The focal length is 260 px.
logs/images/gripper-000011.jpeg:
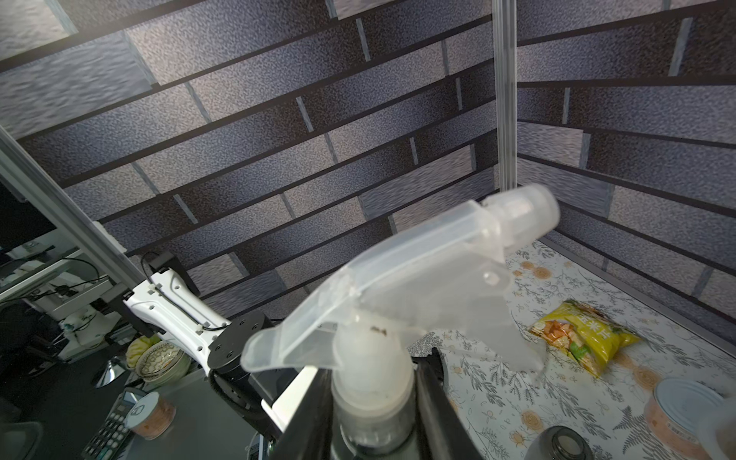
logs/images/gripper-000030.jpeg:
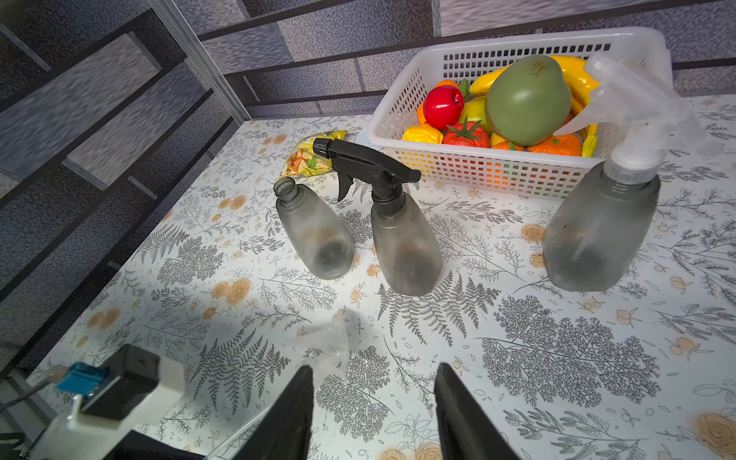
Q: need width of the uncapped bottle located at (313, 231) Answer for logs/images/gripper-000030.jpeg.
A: 2.6 in.
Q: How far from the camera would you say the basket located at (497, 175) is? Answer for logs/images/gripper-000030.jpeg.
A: 14.0 in.
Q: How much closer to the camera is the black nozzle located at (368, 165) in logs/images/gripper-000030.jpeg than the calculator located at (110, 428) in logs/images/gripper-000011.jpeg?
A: 17.1 in.
